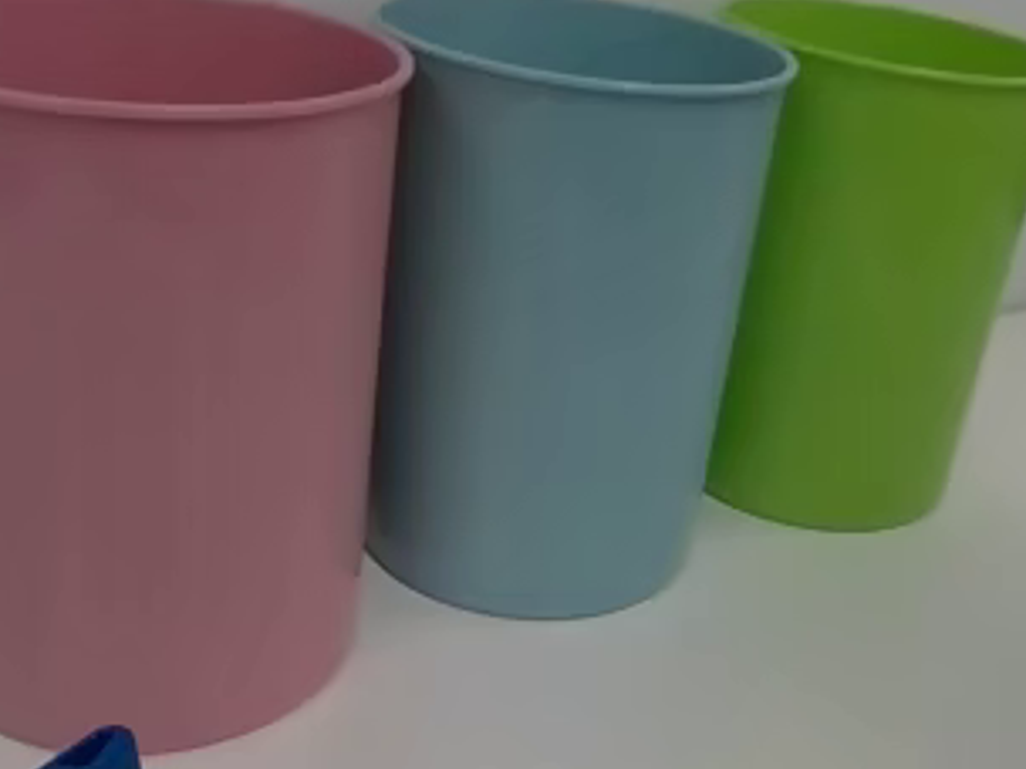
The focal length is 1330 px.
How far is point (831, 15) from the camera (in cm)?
67.4
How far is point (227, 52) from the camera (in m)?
0.49
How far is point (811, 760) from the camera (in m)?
0.48
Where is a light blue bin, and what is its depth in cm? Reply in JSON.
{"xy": [568, 234], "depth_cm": 46.9}
